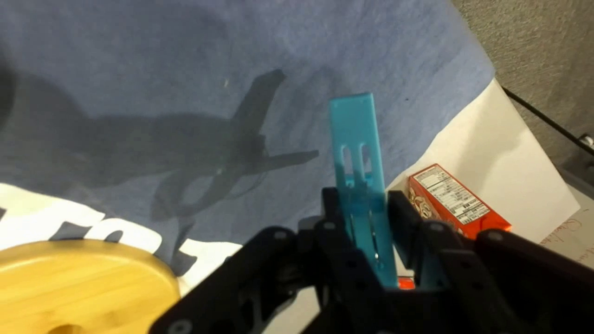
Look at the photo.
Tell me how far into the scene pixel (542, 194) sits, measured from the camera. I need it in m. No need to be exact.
0.48
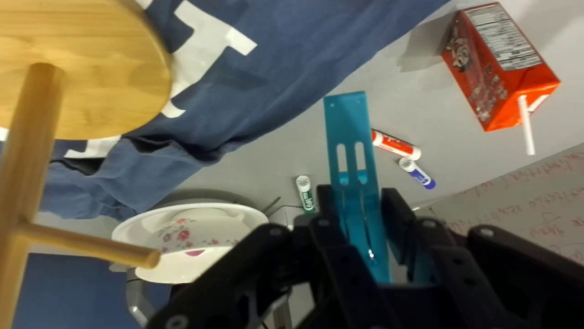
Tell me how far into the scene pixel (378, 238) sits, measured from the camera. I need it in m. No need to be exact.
0.16
